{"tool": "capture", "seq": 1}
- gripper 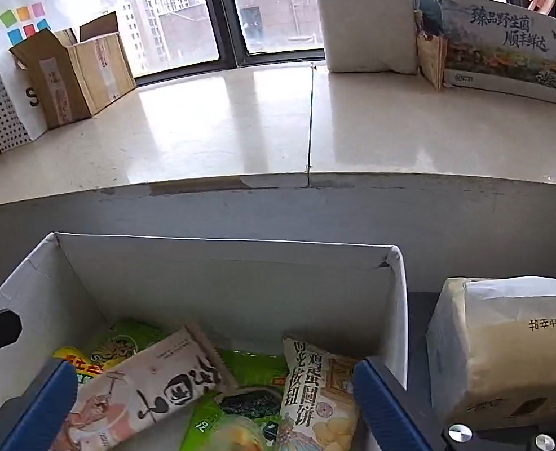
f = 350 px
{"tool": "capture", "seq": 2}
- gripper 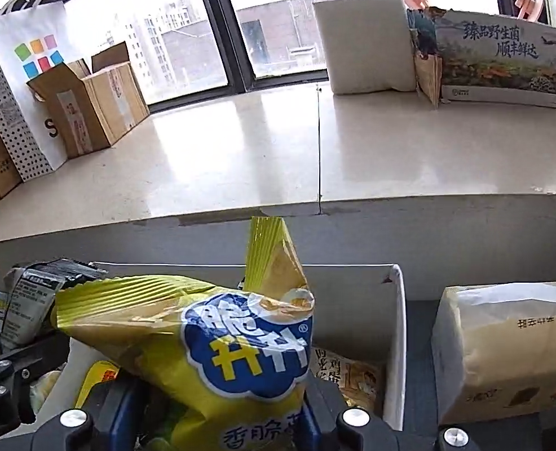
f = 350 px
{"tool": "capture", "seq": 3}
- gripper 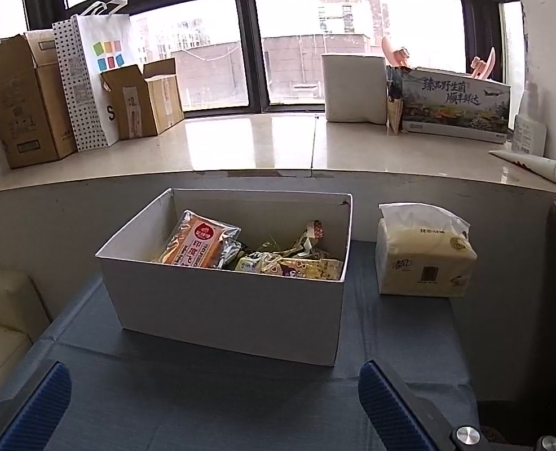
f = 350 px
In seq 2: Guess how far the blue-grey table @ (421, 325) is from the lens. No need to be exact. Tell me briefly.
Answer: Its depth is about 33 cm.
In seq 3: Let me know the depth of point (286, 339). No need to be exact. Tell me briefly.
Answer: About 36 cm from the camera.
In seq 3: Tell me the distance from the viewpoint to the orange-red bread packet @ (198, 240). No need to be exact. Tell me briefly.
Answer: Close to 46 cm.
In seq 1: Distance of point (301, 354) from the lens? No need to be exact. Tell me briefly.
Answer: Looks like 23 cm.
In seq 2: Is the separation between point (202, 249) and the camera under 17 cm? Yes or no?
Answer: No.
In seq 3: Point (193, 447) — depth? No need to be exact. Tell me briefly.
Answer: I'd say 28 cm.
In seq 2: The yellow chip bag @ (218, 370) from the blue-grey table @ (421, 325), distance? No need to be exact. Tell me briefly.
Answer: Estimated: 31 cm.
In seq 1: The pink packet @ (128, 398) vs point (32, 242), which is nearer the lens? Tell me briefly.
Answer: The pink packet @ (128, 398) is nearer.
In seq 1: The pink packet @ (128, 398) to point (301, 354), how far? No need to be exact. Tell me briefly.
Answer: About 13 cm, straight-line.
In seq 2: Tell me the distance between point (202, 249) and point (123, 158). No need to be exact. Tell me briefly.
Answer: About 31 cm apart.
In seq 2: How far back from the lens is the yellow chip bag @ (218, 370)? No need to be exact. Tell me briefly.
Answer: Looks like 8 cm.
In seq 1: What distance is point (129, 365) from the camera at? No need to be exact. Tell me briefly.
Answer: 22 cm or so.
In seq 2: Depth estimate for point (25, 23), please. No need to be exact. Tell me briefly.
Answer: The camera is 53 cm from point (25, 23).
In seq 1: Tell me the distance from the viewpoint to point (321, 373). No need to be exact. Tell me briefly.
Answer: About 22 cm from the camera.
